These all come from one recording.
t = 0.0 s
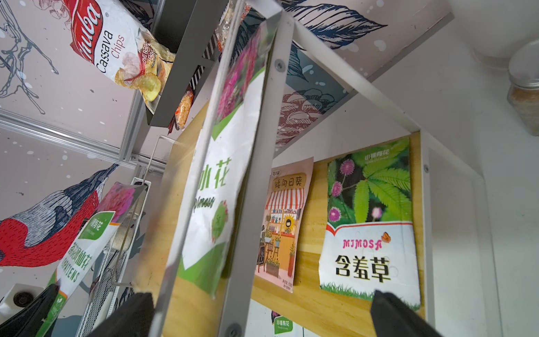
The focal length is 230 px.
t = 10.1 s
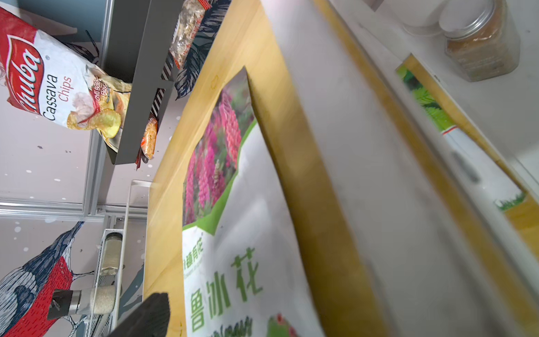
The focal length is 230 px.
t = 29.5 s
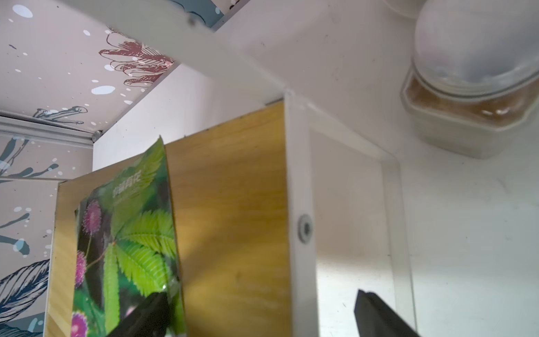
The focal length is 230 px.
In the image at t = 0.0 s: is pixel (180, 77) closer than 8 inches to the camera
No.
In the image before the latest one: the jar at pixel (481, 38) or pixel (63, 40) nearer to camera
jar at pixel (481, 38)
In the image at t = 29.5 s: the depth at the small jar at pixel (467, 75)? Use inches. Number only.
3.3
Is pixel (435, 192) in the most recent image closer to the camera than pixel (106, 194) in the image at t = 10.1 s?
Yes.
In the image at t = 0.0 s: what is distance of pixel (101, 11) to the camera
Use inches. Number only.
14.5
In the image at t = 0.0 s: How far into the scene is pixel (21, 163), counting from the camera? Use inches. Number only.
25.7
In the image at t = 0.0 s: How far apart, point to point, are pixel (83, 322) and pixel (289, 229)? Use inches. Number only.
25.7
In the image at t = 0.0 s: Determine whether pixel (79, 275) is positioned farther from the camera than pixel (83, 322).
No.
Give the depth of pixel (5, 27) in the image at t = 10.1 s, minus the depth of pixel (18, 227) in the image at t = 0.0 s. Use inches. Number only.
-11.1
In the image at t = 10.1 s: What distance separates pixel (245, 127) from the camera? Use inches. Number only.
4.1
